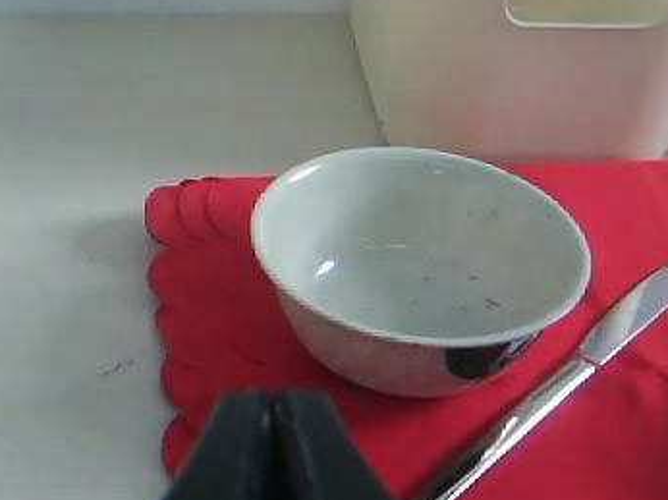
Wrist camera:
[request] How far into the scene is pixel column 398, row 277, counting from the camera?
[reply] Roughly 0.404 meters.
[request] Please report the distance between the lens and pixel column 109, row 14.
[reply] I'd estimate 0.627 meters.
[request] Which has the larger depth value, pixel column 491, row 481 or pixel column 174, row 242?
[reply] Pixel column 174, row 242 is more distant.
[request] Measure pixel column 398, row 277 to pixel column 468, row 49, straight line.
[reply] Somewhere around 0.114 meters.
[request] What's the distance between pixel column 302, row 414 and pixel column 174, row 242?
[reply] approx 0.305 meters
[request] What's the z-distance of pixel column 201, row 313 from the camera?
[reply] 0.376 meters from the camera.
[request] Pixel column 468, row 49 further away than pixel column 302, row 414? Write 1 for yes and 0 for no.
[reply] 1
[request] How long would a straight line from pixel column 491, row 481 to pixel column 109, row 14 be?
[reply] Roughly 0.432 meters in a straight line.
